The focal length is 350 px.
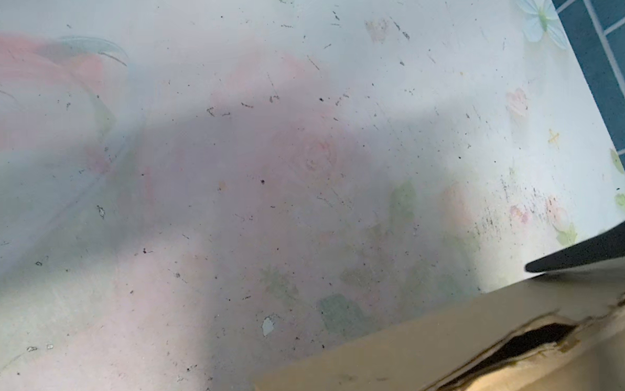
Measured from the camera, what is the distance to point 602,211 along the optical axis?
1.573 feet

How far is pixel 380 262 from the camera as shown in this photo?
1.027 ft

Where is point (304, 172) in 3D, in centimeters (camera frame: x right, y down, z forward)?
(-0.8, -1.5, 30.8)

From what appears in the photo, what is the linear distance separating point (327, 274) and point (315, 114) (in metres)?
0.133

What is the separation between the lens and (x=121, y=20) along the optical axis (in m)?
0.282

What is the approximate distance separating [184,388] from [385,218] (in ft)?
0.703

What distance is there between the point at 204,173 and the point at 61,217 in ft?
0.322

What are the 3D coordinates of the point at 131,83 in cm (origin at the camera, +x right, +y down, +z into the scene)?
(-13.3, -7.3, 26.9)

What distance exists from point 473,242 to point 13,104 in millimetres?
395

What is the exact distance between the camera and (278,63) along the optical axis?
1.082ft

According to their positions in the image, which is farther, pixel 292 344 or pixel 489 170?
pixel 489 170

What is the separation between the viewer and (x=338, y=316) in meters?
0.280

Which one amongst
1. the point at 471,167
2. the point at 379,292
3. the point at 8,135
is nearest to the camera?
the point at 8,135

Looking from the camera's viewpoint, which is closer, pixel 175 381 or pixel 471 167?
pixel 175 381

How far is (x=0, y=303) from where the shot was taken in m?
0.192

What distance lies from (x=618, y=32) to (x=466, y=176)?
1.192 feet

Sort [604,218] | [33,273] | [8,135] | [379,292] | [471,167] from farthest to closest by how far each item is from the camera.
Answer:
[604,218]
[471,167]
[379,292]
[8,135]
[33,273]

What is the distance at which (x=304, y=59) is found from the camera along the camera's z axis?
0.344m

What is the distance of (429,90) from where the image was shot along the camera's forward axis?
402 millimetres

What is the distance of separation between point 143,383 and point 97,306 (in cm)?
5.6

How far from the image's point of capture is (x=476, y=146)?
1.344 feet

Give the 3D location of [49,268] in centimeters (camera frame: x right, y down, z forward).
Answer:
(-16.6, 4.2, 20.8)

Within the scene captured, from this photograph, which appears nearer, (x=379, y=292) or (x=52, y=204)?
(x=52, y=204)
